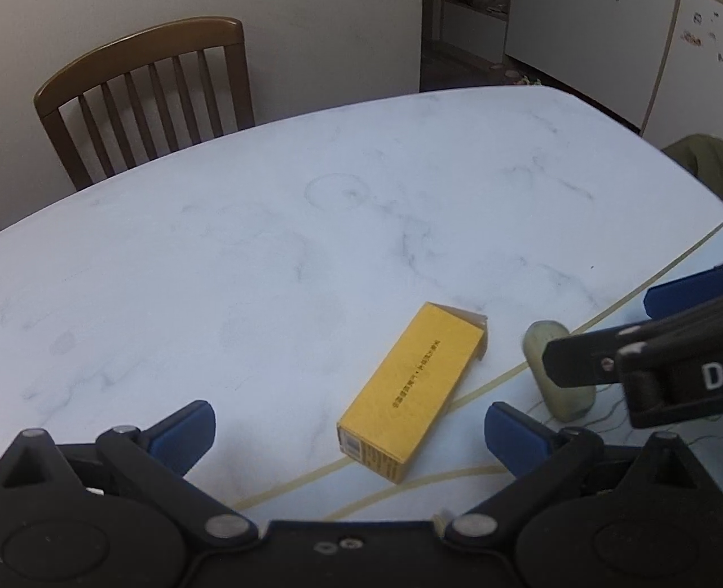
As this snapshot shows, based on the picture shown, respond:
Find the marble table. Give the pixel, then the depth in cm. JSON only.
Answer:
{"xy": [260, 237], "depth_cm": 25.8}

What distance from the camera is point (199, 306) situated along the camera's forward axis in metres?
0.22

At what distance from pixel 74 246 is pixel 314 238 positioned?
0.613 ft

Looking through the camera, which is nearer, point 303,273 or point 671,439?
point 671,439

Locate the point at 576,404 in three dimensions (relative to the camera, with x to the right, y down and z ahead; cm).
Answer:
(9.8, 4.9, 16.9)

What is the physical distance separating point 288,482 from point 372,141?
0.27 m

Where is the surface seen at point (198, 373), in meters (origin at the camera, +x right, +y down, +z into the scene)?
(-0.082, 0.040, 0.197)

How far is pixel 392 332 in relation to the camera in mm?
212

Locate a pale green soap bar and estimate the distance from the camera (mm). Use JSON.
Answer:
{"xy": [564, 402], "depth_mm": 171}

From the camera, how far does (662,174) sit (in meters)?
0.32

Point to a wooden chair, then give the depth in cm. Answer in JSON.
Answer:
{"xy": [141, 49], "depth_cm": 63.9}

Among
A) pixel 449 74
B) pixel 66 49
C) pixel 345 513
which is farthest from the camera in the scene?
pixel 449 74

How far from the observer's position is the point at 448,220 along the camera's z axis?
0.875 feet

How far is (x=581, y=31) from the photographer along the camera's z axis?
61.77 inches

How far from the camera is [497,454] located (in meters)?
0.13

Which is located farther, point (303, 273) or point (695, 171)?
point (695, 171)

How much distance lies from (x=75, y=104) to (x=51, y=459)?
88.4cm

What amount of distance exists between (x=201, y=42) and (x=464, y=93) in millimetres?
573

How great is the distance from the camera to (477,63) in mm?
2301

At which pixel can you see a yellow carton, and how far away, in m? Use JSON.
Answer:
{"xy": [410, 390], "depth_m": 0.156}

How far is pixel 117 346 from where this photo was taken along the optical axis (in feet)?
0.68
